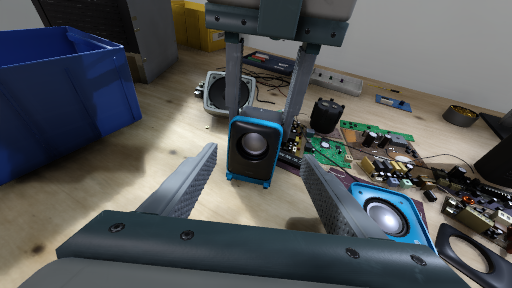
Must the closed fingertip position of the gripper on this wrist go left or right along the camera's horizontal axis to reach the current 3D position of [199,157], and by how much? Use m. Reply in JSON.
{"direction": "left", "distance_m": 0.050}

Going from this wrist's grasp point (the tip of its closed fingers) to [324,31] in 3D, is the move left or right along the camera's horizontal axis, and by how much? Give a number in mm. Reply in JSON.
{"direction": "right", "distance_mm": 59}

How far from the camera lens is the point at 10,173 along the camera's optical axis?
0.230 meters

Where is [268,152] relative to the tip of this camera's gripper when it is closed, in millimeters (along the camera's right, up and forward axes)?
(12, 5, 32)

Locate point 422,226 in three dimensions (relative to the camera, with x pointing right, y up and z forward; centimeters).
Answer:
(15.7, -7.8, 18.2)

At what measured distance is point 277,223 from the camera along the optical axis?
23.2 centimetres

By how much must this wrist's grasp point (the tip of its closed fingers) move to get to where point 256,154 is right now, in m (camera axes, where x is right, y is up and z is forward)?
(-0.003, 0.002, 0.047)

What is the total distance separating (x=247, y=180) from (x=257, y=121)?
9.2cm

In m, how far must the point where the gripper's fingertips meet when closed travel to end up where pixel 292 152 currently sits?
0.130

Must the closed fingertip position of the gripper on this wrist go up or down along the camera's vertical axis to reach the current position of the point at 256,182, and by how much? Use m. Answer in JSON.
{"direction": "down", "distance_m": 0.038}

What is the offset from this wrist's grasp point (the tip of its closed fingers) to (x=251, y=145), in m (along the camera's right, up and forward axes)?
(-0.009, 0.014, 0.039)

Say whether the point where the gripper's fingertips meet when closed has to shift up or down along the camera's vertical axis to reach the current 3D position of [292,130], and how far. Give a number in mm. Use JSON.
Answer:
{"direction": "up", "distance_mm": 42}

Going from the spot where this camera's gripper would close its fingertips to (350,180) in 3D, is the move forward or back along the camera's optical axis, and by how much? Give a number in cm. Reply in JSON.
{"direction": "forward", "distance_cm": 8.8}

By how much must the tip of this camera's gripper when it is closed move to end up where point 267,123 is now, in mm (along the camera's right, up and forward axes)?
(10, 40, 17)

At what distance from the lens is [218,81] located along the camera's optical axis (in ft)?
1.239

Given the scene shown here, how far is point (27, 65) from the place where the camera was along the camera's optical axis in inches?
8.11

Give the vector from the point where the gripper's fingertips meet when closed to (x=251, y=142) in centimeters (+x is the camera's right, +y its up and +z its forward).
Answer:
(-0.9, 1.8, 3.7)

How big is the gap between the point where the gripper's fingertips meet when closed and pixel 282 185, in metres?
0.089

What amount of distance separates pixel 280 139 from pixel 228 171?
0.296ft

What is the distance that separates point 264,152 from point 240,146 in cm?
3.2
